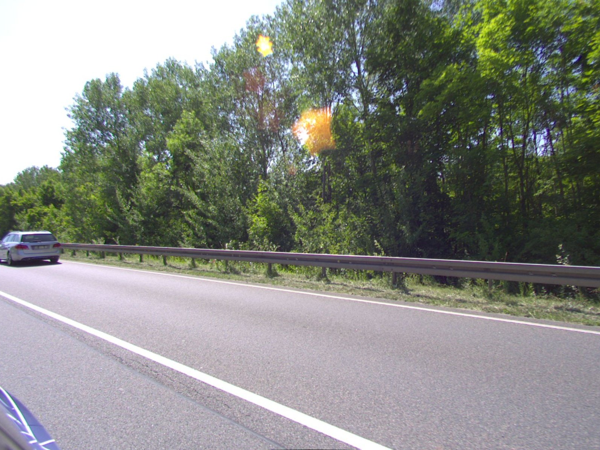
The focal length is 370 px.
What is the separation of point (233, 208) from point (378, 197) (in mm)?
7347

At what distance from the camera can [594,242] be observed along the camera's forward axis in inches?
339

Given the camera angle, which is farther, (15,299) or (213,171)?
(213,171)

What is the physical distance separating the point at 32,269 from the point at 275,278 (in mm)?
11878

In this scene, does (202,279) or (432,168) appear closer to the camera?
(202,279)

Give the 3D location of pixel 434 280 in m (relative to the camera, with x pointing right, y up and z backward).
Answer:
(3.39, -1.35, -9.28)

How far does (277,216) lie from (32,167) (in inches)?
2796

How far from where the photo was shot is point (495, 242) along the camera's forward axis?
32.4 feet

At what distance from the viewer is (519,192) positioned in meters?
14.6

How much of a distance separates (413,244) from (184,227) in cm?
1320

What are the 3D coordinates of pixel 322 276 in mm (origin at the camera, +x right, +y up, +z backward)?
(715, -1547, -11552)

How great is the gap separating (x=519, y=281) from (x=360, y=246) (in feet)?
21.0

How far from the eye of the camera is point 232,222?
60.6 feet

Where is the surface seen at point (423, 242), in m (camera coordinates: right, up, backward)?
(3.85, -0.51, -11.49)

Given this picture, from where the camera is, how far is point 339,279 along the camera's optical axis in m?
11.0

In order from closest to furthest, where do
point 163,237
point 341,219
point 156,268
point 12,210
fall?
point 341,219, point 156,268, point 163,237, point 12,210

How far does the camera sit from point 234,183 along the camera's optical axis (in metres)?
18.5

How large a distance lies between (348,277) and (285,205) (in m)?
5.31

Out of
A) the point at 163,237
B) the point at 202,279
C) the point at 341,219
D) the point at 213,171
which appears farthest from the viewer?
the point at 163,237

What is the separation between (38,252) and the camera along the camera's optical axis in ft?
51.0

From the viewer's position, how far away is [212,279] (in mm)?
11216

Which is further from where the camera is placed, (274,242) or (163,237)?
(163,237)

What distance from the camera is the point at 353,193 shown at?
14922mm
